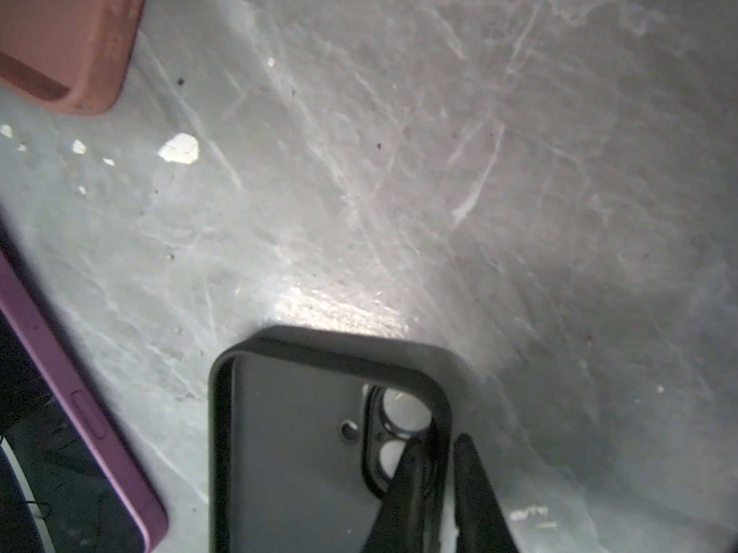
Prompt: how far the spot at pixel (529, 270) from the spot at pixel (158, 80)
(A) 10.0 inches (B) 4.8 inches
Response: (B) 4.8 inches

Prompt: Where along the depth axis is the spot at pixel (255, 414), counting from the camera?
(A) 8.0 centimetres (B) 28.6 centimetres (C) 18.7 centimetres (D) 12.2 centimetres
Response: (D) 12.2 centimetres

